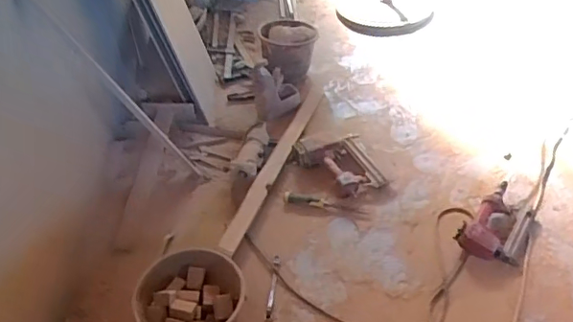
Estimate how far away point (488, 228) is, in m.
1.486
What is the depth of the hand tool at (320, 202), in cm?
163.6
